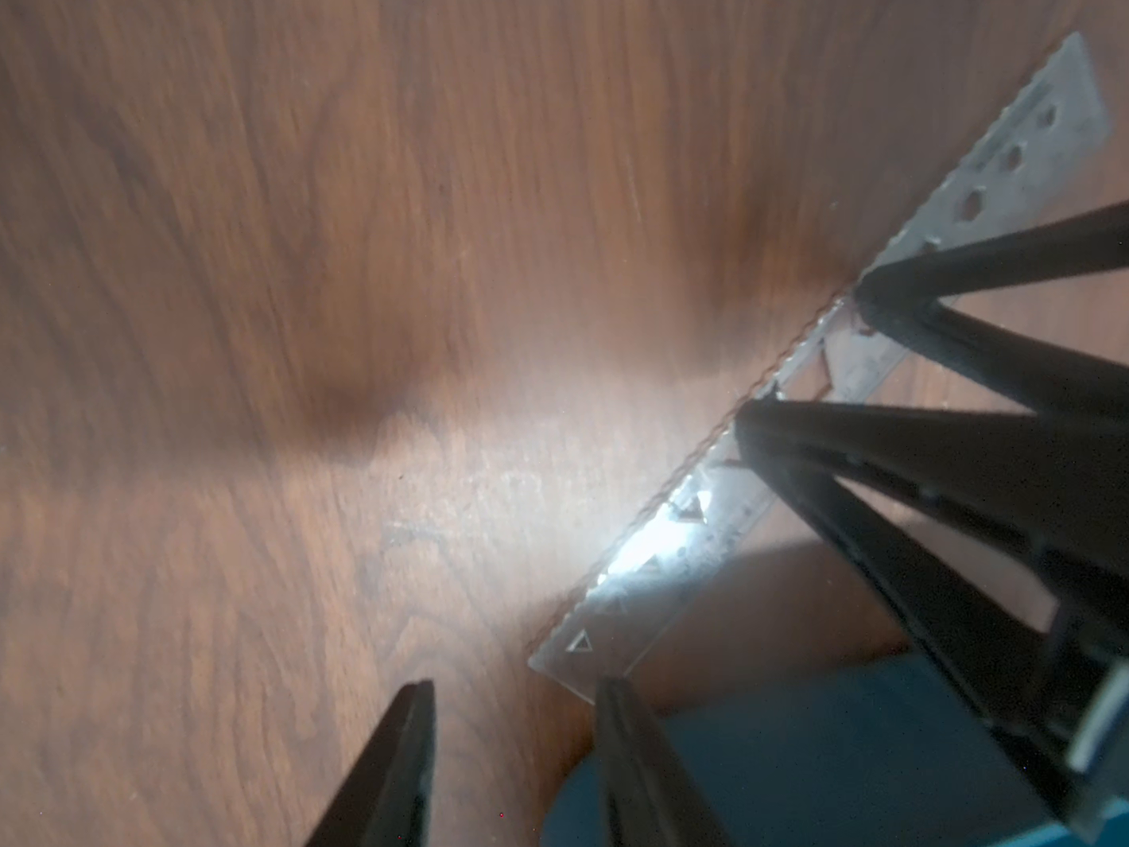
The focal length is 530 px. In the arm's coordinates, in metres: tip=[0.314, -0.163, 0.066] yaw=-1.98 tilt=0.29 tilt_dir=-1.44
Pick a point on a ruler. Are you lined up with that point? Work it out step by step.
Ruler: at (1049, 130)
Spot straight below the gripper: (474, 523)
Gap right in the image ~ 0.161 m
Gap up in the image ~ 0.094 m
Image right, in the arm's axes = (cos(yaw), sin(yaw)) = (cos(-1.98), sin(-1.98)) = (-0.398, -0.917)
Image up, in the arm's axes = (-sin(yaw), cos(yaw)) = (0.917, -0.398)
Move = gap right * image right + gap up * image up = 0.161 * (-0.398, -0.917) + 0.094 * (0.917, -0.398) = (0.022, -0.185) m
Target = tip + move = (0.314, -0.163) + (0.022, -0.185) = (0.336, -0.348) m
Distance to move = sqrt(0.022**2 + (-0.185)**2) = 0.186 m
Lined up (within 0.02 m)? 0.186 >= 0.02, so no
